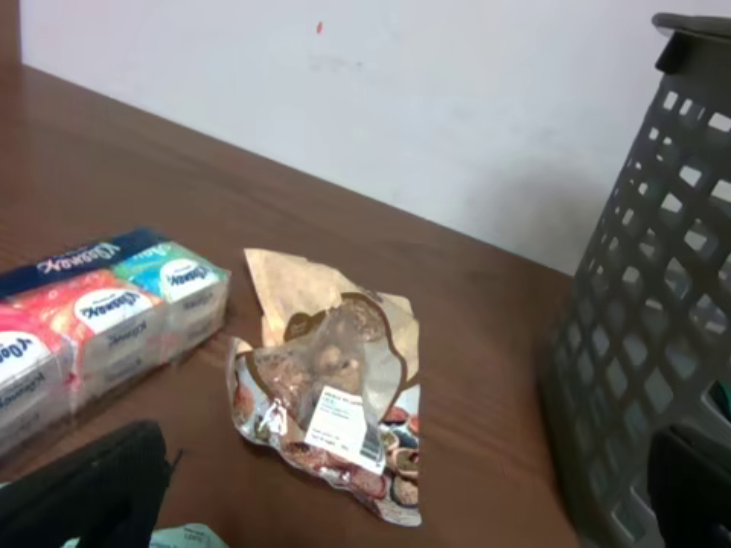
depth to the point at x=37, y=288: 10 inches
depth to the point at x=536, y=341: 18 inches
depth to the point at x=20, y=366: 9 inches
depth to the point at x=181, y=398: 12 inches
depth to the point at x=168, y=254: 12 inches
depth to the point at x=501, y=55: 20 inches
